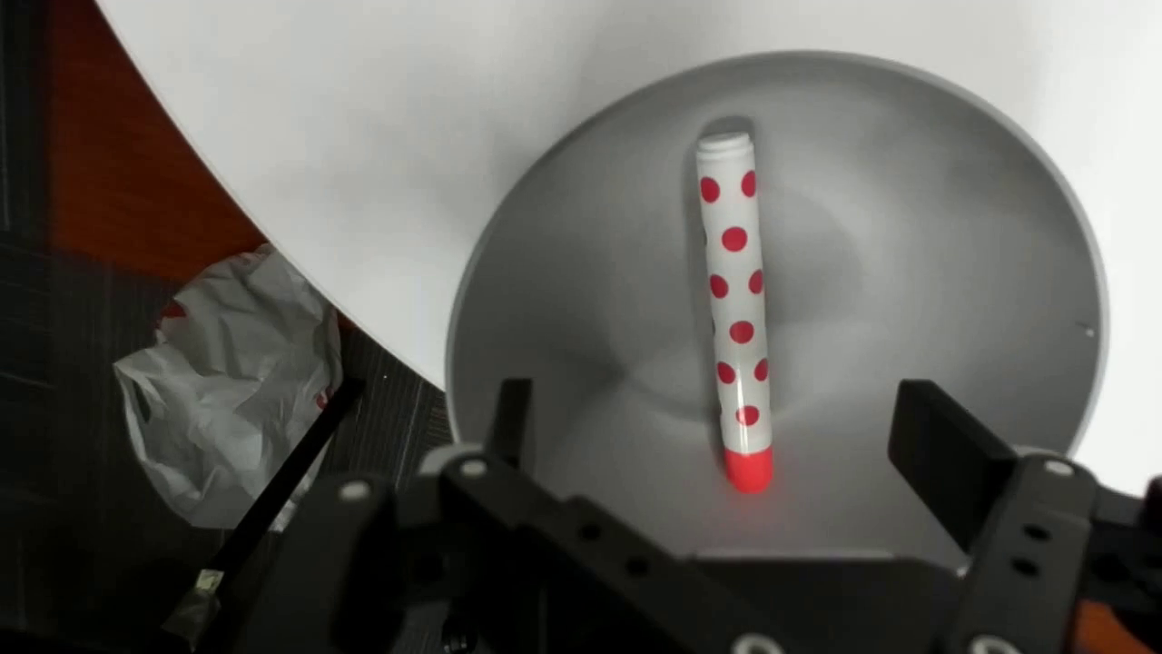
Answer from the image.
The marker: how wide?

A gripper closing on the marker needs an opening of about 1.7 cm.

Give me the range from the camera to the bowl.

Seen from the camera, the bowl lies at a depth of 20.2 cm.

